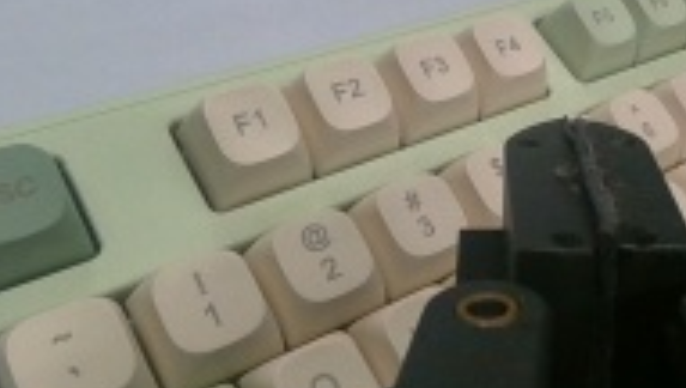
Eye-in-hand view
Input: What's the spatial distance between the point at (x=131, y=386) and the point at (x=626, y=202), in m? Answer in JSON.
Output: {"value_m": 0.072}
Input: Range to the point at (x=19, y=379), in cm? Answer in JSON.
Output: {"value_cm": 11.0}
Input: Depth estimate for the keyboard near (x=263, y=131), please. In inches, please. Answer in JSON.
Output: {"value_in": 5.4}
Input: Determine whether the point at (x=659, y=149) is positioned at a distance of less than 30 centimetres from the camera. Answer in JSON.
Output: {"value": true}
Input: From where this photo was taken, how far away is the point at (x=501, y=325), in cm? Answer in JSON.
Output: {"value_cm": 6.8}
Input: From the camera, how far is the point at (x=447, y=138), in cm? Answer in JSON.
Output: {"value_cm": 15.2}
